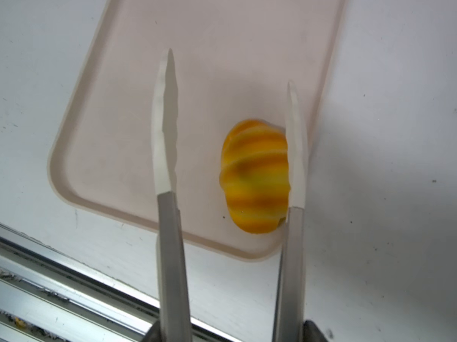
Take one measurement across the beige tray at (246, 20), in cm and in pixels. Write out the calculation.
True size ~ 23.0 cm
Edges: (89, 51), (315, 116)
Size in the image = sqrt((315 - 89)**2 + (116 - 51)**2) = 235 px
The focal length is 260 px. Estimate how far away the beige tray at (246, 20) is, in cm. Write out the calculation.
Depth = focal length * true size / size in the image = 260 * 23.0 / 235 = 25.4 cm
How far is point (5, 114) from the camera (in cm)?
24.2
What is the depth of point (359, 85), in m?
0.26
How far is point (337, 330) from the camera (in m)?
0.23
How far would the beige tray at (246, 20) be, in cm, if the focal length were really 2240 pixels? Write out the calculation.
Depth = focal length * true size / size in the image = 2240 * 23.0 / 235 = 219.2 cm
